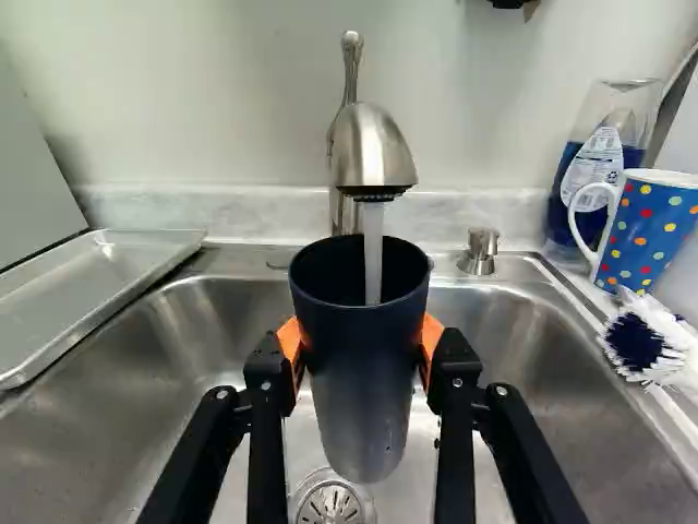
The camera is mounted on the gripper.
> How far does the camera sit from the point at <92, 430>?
245mm
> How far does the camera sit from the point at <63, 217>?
409mm
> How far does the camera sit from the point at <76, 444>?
231mm
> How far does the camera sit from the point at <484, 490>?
301mm
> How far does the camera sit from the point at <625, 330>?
213mm
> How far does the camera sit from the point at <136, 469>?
293mm
